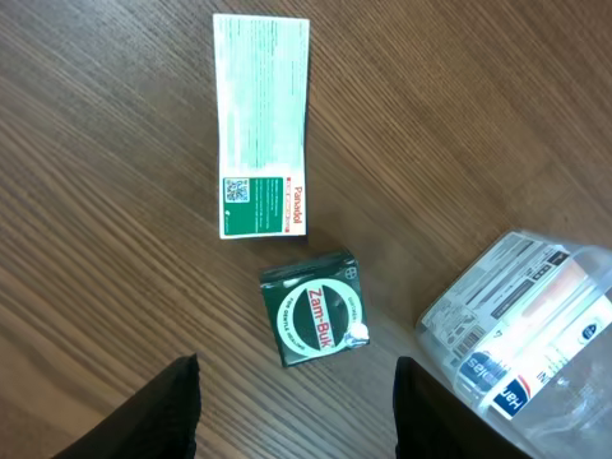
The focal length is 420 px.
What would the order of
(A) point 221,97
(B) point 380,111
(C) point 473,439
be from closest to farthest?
(C) point 473,439 < (A) point 221,97 < (B) point 380,111

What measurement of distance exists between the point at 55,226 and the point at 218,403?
16.2cm

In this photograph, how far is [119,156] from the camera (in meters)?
0.244

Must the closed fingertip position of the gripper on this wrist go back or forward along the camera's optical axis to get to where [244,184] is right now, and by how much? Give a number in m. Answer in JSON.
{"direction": "forward", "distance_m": 0.137}

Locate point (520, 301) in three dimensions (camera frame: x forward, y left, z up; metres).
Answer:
(0.248, -0.128, -0.043)

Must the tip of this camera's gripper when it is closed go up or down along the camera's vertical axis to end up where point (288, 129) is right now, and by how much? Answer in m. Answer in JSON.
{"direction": "up", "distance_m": 0.089}

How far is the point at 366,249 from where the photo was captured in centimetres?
28.7

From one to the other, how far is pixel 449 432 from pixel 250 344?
0.784 feet

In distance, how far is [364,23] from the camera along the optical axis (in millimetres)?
252

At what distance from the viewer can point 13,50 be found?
22.2 centimetres

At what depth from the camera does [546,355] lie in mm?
281

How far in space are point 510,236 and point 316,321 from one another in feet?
0.505

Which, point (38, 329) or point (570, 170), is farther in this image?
point (570, 170)

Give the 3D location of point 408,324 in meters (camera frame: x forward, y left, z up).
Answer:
(0.307, -0.076, -0.070)

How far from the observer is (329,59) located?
0.253 m

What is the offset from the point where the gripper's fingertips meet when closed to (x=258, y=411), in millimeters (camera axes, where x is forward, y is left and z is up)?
(206, 33, -99)

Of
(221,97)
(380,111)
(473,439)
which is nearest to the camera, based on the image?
(473,439)

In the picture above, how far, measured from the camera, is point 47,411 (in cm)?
27.3

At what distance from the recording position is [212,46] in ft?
0.786

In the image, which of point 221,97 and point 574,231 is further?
point 574,231

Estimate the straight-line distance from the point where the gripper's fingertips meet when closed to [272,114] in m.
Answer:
0.164

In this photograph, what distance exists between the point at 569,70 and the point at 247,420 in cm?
33.5

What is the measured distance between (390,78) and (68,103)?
0.193 meters

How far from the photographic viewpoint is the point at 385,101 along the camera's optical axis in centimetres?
26.5

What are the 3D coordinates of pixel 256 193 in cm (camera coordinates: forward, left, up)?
(23.5, 2.8, 2.1)

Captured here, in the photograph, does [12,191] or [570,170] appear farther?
[570,170]

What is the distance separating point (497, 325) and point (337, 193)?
12.7 centimetres
